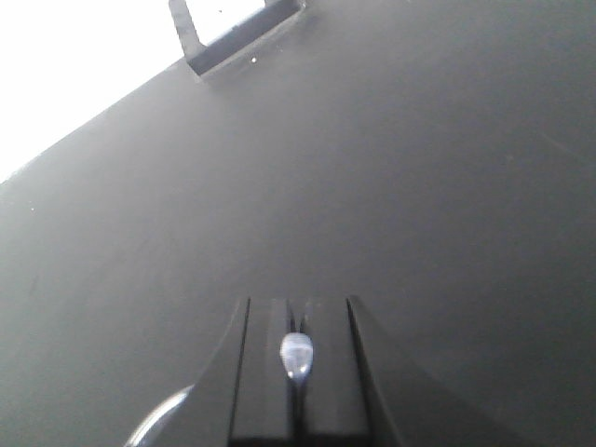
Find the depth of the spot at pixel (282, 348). 0.093 m
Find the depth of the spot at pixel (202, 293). 0.319 m
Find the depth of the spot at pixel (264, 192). 0.347 m
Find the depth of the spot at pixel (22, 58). 0.602 m
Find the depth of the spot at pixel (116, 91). 0.646 m
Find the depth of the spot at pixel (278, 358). 0.090 m
